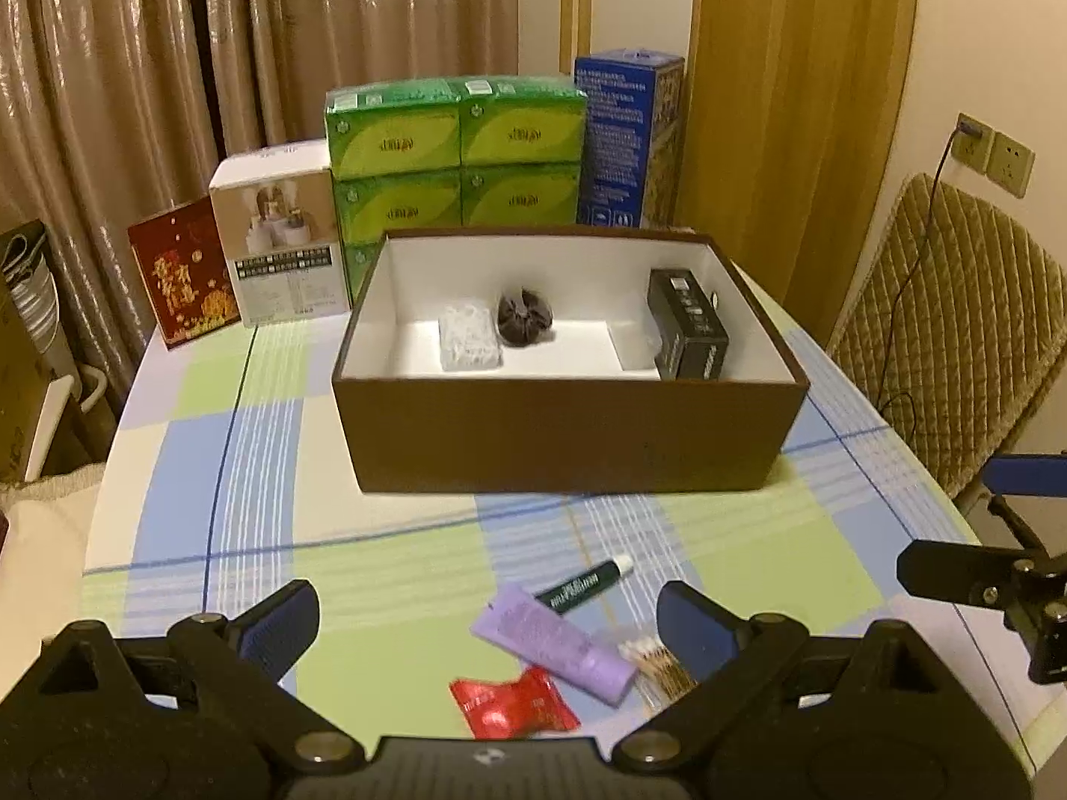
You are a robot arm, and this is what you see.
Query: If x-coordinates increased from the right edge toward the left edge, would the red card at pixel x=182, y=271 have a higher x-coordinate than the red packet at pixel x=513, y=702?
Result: yes
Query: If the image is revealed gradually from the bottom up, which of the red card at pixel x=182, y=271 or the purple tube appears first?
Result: the purple tube
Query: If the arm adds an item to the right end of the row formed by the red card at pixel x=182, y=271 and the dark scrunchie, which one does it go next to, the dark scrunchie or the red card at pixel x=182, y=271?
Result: the dark scrunchie
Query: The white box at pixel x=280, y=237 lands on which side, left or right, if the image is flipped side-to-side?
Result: right
